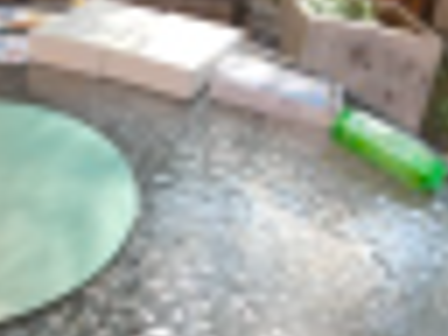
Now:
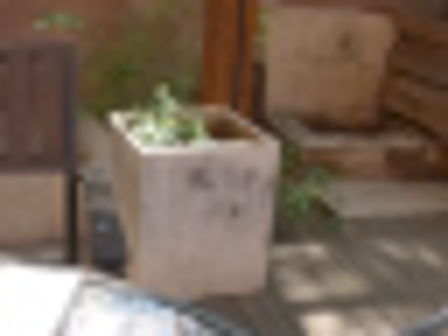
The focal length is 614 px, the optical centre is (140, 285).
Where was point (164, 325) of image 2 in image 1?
[315, 84]
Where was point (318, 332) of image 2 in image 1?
hidden
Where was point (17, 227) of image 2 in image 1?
hidden
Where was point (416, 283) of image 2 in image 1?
out of view
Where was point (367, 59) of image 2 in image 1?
out of view
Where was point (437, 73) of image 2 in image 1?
out of view
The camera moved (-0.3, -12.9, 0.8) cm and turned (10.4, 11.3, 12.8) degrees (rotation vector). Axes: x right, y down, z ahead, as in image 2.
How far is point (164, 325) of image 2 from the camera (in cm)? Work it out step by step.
In image 1: (315, 84)
Lens distortion: too large to triangulate
Depth by eye ≈ 51.9 cm
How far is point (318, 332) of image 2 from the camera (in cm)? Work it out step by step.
In image 1: hidden, so can't triangulate
Depth by eye ≈ 183.2 cm
